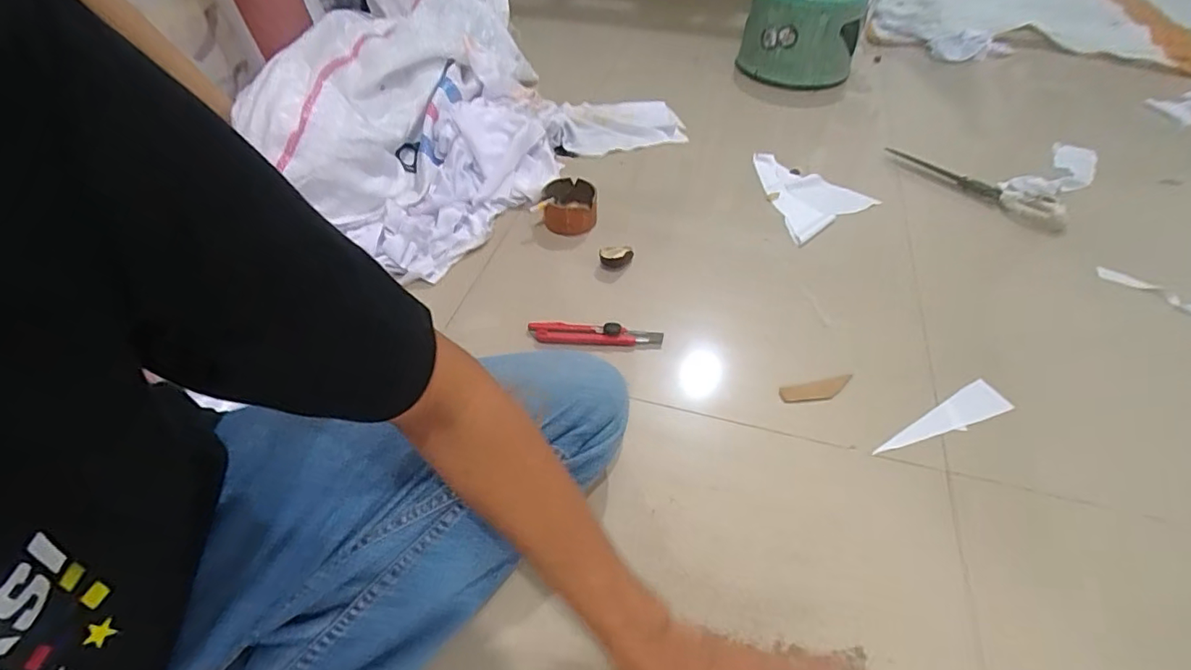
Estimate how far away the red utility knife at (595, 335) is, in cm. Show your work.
Edges: (529, 333), (663, 335)
Physical size across the view: about 16.9 cm
Apparent size = sqrt((663 - 529)^2 + (335 - 333)^2) = 134 px
Focal length: about 550 px
Distance from the camera = focal length * physical size / apparent size = 550 * 16.9 / 134 = 69.4 cm
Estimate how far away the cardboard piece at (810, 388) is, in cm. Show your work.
Edges: (778, 393), (850, 379)
Physical size across the view: about 8.7 cm
Apparent size = sqrt((850 - 778)^2 + (393 - 379)^2) = 73 px
Distance from the camera = focal length * physical size / apparent size = 550 * 8.7 / 73 = 65.5 cm
